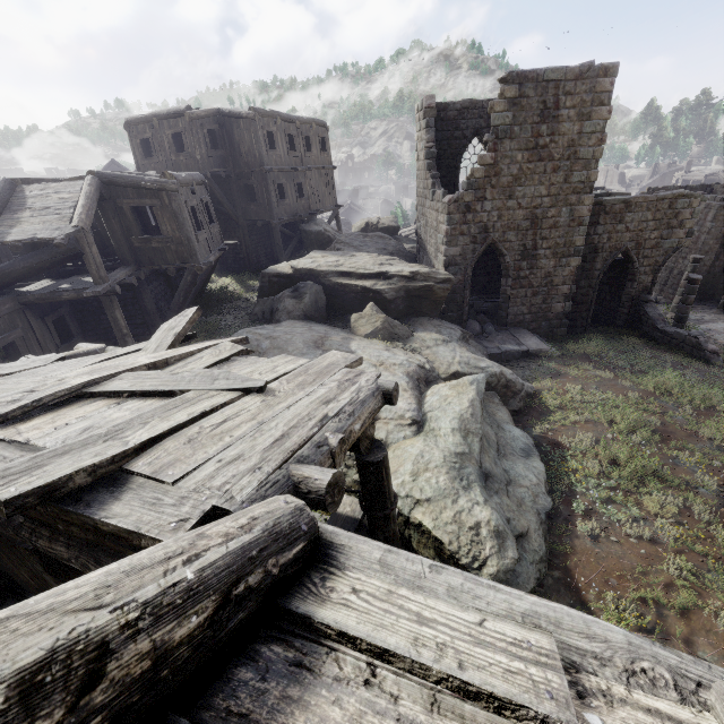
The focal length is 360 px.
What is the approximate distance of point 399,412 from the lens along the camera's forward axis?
8141mm

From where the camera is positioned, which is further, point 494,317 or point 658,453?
point 494,317

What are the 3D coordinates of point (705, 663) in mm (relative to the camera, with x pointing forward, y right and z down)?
(1397, 1325, 1164)

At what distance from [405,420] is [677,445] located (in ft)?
24.0

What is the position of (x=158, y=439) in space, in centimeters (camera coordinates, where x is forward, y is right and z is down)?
(276, -155, 59)

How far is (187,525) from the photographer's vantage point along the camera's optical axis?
1989 mm

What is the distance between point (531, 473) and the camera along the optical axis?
8.15m

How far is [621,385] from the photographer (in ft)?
41.3

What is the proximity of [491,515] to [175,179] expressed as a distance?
13553 millimetres

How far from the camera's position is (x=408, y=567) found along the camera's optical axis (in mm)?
1728

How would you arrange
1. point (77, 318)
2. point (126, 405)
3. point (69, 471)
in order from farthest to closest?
point (77, 318)
point (126, 405)
point (69, 471)

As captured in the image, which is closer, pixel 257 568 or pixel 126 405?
pixel 257 568

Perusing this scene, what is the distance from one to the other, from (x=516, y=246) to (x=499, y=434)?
31.8 feet

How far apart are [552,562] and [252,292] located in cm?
1708

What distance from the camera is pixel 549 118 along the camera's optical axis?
13.4 metres

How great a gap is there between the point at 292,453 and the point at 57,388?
8.61ft

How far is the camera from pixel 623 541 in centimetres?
685

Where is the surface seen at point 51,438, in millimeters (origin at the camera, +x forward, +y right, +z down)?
(2857, -2451, 603)

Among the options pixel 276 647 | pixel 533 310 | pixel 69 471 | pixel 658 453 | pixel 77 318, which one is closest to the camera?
pixel 276 647

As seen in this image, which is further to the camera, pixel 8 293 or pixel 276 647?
pixel 8 293

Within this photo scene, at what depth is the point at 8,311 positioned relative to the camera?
10281 mm

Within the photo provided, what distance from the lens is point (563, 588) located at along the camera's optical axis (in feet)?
20.1

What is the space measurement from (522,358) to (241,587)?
15.7 meters
